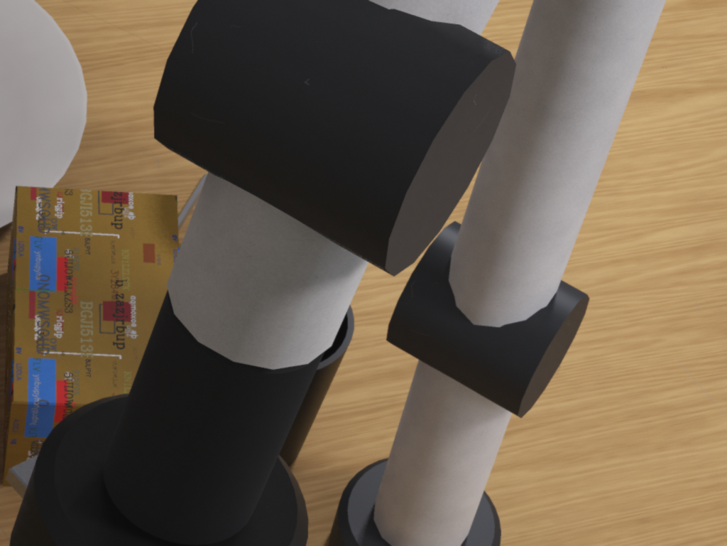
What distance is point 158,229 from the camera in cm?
117.4

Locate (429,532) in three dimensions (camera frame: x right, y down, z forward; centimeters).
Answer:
(3.0, 11.8, 109.6)

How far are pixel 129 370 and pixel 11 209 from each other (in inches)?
6.02

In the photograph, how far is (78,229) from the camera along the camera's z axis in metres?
1.17

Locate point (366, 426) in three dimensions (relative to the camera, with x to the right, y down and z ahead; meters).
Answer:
(0.002, 0.076, 1.202)

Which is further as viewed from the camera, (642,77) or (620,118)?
(642,77)

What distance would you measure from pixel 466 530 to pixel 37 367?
21.2cm

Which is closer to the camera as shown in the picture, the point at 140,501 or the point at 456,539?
the point at 140,501

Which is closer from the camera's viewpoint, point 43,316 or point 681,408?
point 43,316

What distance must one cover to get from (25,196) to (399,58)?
2.140ft

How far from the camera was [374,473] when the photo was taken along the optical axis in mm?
1140

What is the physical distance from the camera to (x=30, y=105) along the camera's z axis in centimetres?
128.8

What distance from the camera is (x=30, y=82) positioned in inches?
51.10

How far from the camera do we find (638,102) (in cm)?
139.0

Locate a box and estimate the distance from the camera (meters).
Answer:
(79, 302), 1.135 meters

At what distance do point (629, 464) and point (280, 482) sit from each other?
55.7 centimetres

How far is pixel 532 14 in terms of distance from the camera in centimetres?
89.1

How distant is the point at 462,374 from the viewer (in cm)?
100.3
